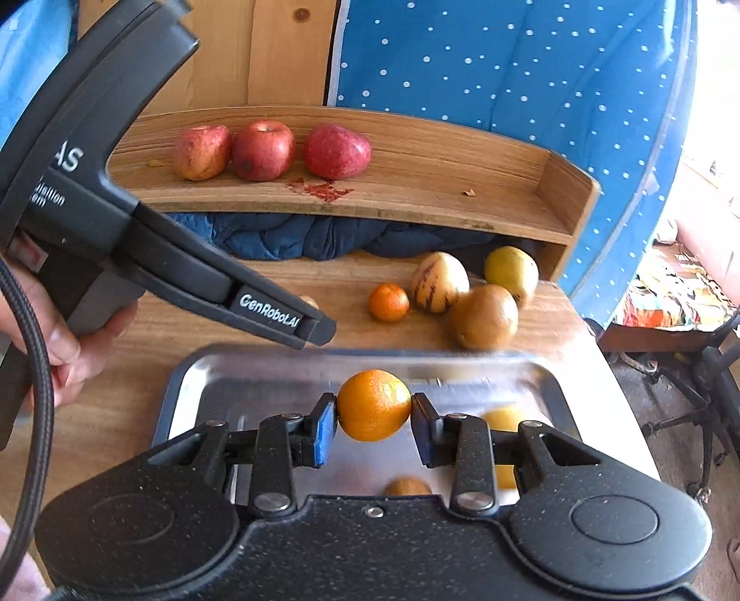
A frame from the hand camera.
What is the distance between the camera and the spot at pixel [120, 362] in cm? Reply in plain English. Maybe 22.2cm.
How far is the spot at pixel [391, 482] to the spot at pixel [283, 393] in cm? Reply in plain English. approx 9.8cm
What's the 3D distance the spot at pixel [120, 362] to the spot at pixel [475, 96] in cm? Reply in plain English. The distance is about 45.3cm.
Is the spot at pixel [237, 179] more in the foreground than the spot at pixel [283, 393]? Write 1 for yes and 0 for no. 0
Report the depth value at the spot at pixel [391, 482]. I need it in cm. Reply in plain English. I'd estimate 18.1cm.
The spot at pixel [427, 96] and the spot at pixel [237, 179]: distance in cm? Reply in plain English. About 22.9cm, straight-line.
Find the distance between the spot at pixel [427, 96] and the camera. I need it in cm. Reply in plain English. About 33.0cm from the camera.
